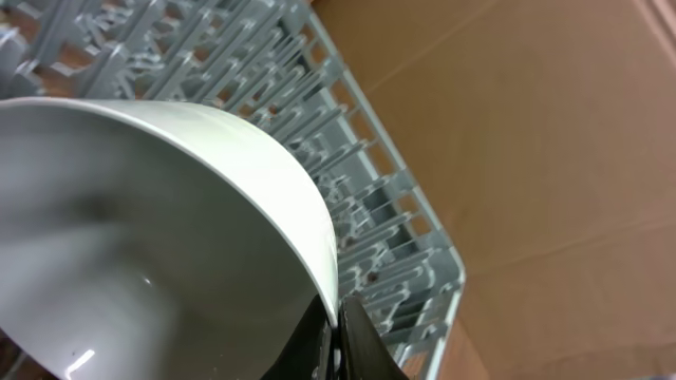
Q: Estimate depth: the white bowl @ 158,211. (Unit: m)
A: 0.146 metres
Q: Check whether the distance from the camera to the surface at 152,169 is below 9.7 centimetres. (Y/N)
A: N
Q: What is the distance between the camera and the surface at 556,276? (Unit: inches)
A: 21.6 inches
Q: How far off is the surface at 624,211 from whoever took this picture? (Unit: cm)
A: 49.3 centimetres
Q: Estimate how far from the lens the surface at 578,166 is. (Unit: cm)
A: 50.6 centimetres
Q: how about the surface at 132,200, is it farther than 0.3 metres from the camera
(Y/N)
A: N
